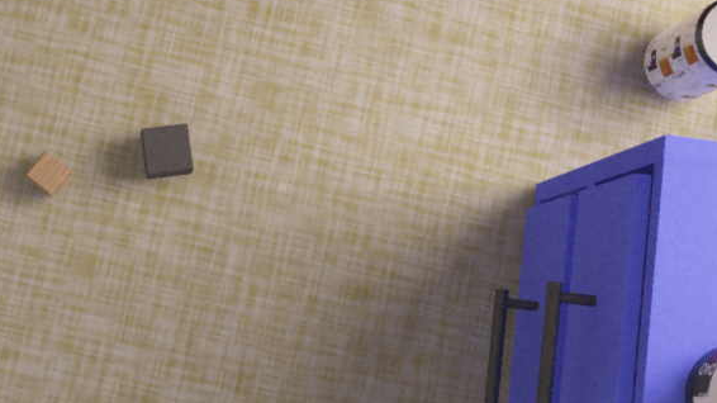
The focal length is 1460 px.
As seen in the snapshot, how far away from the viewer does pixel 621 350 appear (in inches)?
38.28

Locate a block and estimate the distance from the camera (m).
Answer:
(166,151), 1.175 m

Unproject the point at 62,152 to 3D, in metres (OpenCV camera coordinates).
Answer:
(-0.245, -0.040, 1.198)

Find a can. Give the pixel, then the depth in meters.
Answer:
(710,50), 1.171 meters

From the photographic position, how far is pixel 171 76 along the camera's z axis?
4.001 feet

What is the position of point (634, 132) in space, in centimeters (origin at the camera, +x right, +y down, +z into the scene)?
(24.0, -6.0, 128.3)

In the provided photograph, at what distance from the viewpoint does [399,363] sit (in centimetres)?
122.8

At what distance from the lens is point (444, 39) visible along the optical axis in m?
1.26

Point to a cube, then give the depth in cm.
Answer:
(48, 174), 116.8 cm

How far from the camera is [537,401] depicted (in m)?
1.02

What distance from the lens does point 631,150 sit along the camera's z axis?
1.03 metres

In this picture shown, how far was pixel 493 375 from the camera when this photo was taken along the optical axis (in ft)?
3.79

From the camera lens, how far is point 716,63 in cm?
117.1
